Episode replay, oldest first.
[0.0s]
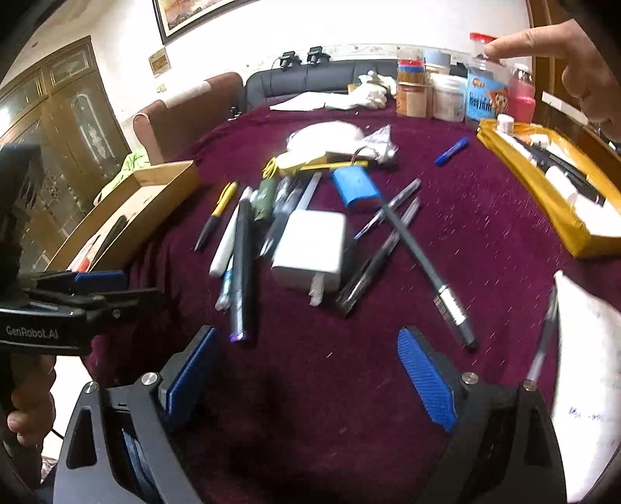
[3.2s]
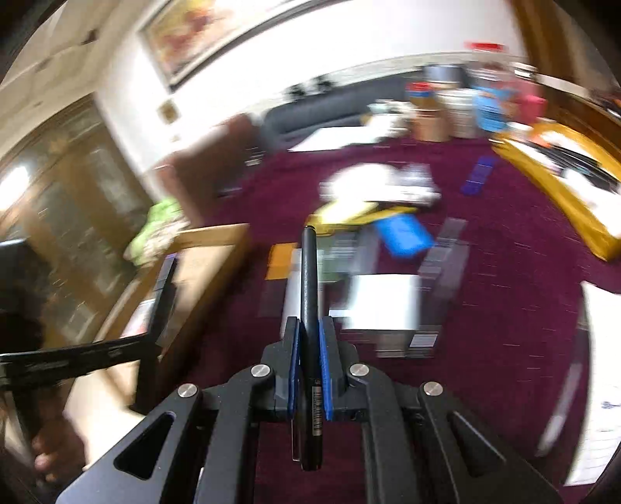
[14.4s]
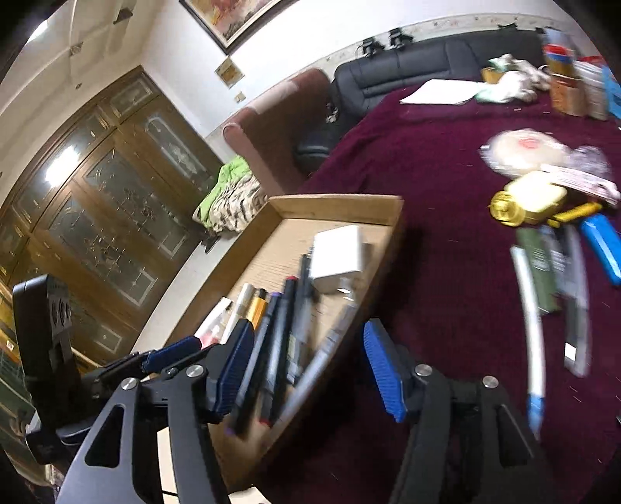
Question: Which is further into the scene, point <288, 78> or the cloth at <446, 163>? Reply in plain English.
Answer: Between point <288, 78> and the cloth at <446, 163>, the more distant from the lens is point <288, 78>.

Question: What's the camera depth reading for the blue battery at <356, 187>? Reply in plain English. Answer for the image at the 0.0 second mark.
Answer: Measured from the camera, the blue battery at <356, 187> is 8.9 inches away.

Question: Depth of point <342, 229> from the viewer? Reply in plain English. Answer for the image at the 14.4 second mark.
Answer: Measured from the camera, point <342, 229> is 9.1 inches away.

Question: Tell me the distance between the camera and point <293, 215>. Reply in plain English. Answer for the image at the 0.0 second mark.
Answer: The z-distance from the camera to point <293, 215> is 7.5 inches.

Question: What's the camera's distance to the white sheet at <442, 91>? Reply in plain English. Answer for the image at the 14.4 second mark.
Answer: Relative to the camera, the white sheet at <442, 91> sits at a depth of 15.9 inches.

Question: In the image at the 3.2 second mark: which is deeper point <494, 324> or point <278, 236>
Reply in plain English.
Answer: Of the two, point <494, 324> and point <278, 236>, the farther is point <278, 236>.

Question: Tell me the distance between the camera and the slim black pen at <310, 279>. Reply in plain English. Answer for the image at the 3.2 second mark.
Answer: Measured from the camera, the slim black pen at <310, 279> is 5.3 inches away.

